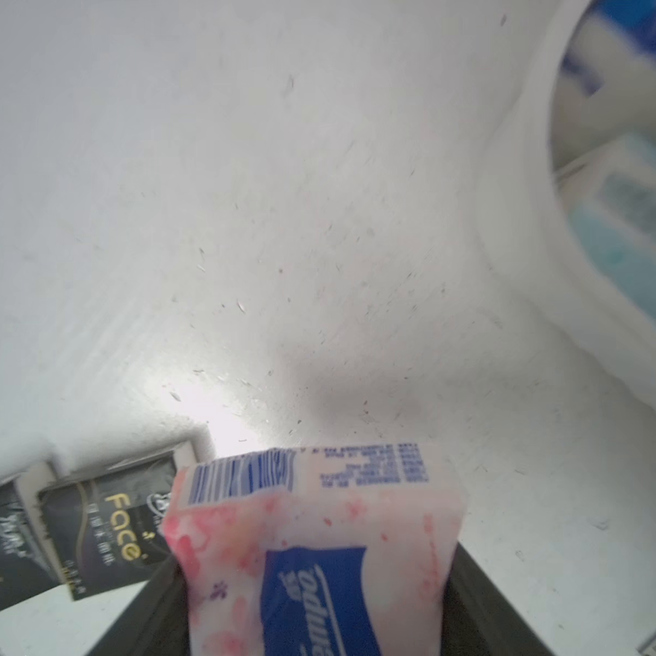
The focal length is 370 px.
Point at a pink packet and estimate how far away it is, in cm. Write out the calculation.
Pixel: (311, 538)
Edges: (171, 549), (454, 549)
Span in pixels = 454 − 171 = 283 px
Real span ≈ 5.3 cm
Depth = focal length × real span / span in pixels = 370 × 5.3 / 283 = 6.9 cm
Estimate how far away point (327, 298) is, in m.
0.151
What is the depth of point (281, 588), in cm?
7.0
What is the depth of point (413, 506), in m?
0.068
